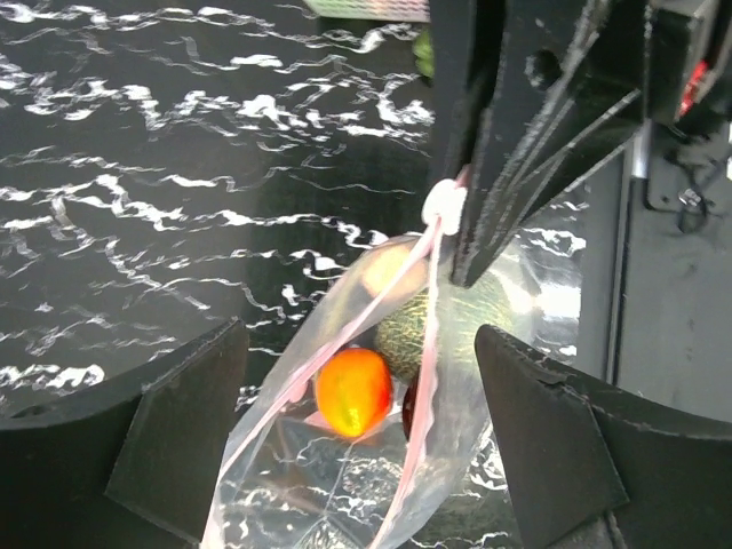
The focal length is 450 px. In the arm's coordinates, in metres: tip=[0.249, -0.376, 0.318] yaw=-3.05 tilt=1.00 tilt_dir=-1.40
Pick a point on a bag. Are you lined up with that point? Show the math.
Bag: at (301, 485)
Spot straight below the gripper: (393, 336)
Gap right in the picture ≈ -0.099 m
Gap up in the picture ≈ -0.152 m
Picture right, in the arm's axes = (cos(yaw), sin(yaw)) = (cos(-3.05), sin(-3.05)) = (-0.996, -0.091)
Picture up, in the arm's axes = (-sin(yaw), cos(yaw)) = (0.091, -0.996)
Move = gap right × picture right + gap up × picture up = -0.099 × (-0.996, -0.091) + (-0.152) × (0.091, -0.996) = (0.085, 0.160) m
New position = tip + move = (0.249, -0.376) + (0.085, 0.160) = (0.334, -0.216) m
Length of the move = √(0.085² + 0.160²) = 0.181 m
Lined up (within 0.02 m)? 0.181 ≥ 0.02, so no
